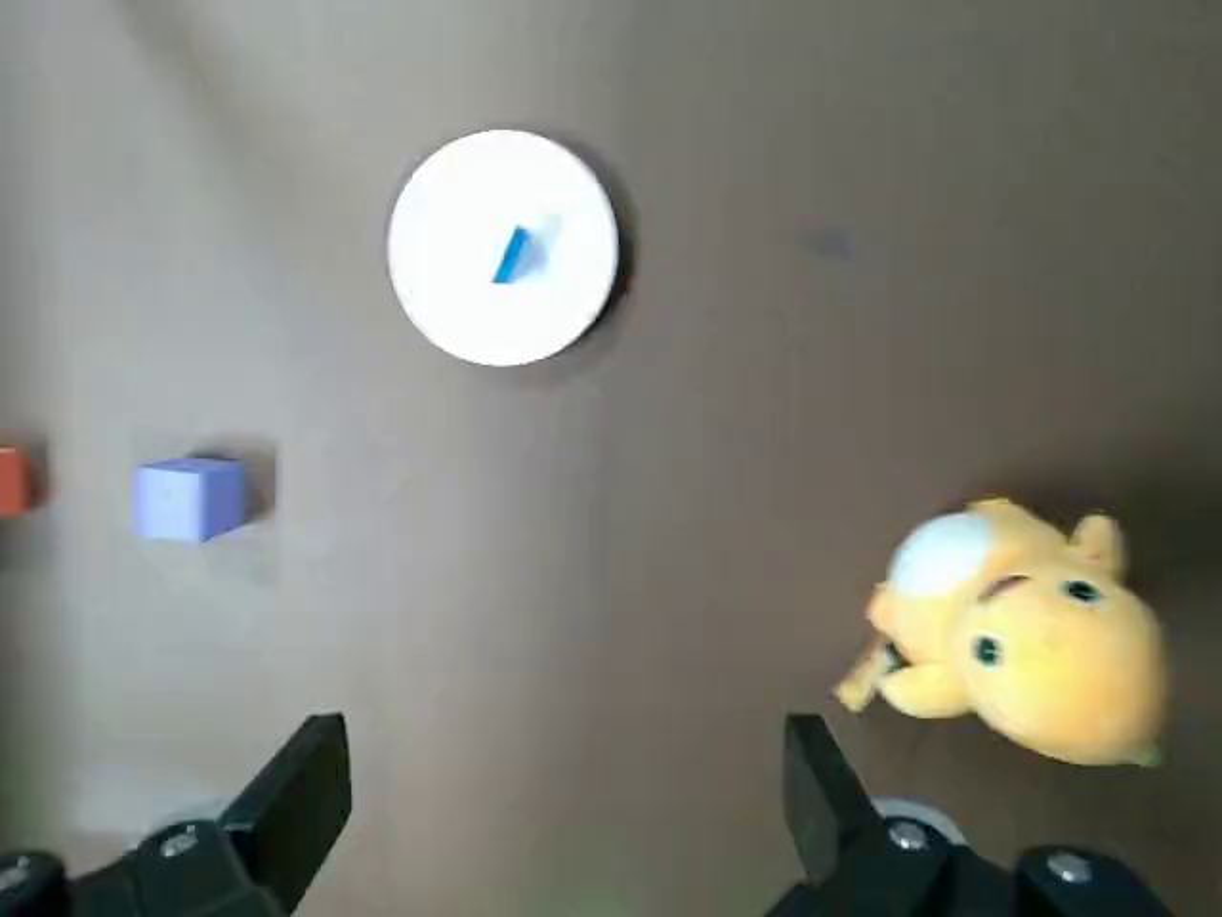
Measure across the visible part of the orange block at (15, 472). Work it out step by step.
Physical size ~ 6.0 cm
Opposite edges: (15, 449), (15, 514)
Size in pixels = 514 - 449 = 65 px
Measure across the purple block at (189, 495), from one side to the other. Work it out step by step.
Physical size ~ 7.0 cm
Opposite edges: (189, 459), (189, 541)
Size in pixels = 541 - 459 = 82 px
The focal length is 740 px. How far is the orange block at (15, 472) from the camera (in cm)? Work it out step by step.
Distance = focal length * physical size / size in pixels = 740 * 6.0 / 65 = 68.3 cm
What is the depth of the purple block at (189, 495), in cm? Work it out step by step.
Distance = focal length * physical size / size in pixels = 740 * 7.0 / 82 = 63.2 cm
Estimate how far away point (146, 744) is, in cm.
71.9
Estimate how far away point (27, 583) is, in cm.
70.8
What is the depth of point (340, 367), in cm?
64.4
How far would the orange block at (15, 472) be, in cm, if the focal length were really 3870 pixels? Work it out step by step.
Distance = focal length * physical size / size in pixels = 3870 * 6.0 / 65 = 357.2 cm
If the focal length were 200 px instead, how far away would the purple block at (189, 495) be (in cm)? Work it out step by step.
Distance = focal length * physical size / size in pixels = 200 * 7.0 / 82 = 17.1 cm
